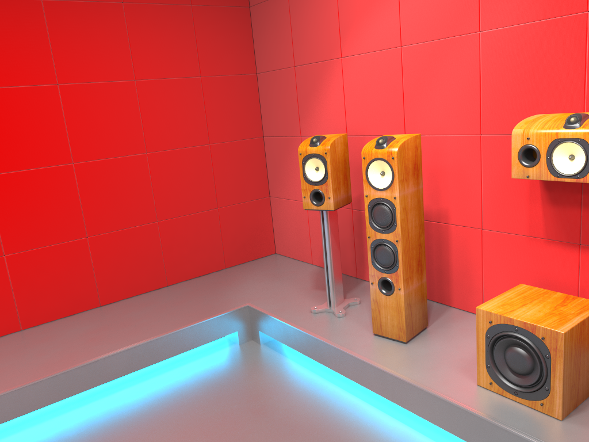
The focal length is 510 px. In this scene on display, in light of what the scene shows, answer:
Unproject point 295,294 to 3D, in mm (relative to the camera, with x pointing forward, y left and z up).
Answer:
(3417, -6, -495)

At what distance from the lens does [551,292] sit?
86.0 inches

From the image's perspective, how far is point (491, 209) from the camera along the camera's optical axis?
8.69ft

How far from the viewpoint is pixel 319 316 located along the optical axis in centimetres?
304

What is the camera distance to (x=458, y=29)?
2582 millimetres

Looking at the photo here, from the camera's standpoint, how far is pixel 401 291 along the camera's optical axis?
2.55m

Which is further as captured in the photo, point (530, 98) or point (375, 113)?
point (375, 113)

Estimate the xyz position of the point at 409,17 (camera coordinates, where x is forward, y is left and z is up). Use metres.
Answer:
(2.80, -0.63, 1.12)

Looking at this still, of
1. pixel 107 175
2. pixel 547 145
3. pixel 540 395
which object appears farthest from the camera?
pixel 107 175

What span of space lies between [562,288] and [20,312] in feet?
10.3

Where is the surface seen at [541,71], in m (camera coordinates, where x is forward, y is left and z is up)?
(2.30, -1.11, 0.67)

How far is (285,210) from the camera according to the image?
4158mm

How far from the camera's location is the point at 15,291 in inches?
126

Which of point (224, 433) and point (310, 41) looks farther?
point (310, 41)

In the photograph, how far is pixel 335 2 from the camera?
127 inches

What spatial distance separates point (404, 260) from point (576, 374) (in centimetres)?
87

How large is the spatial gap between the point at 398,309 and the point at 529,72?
1282 millimetres

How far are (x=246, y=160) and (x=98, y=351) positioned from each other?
1890mm

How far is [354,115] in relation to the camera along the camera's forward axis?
10.8 ft

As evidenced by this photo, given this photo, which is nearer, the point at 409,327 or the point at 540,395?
the point at 540,395

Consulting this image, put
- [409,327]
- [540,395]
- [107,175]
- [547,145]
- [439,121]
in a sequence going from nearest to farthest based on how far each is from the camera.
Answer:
[540,395] → [547,145] → [409,327] → [439,121] → [107,175]

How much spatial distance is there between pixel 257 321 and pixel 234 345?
241mm

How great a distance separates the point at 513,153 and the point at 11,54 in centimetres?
285
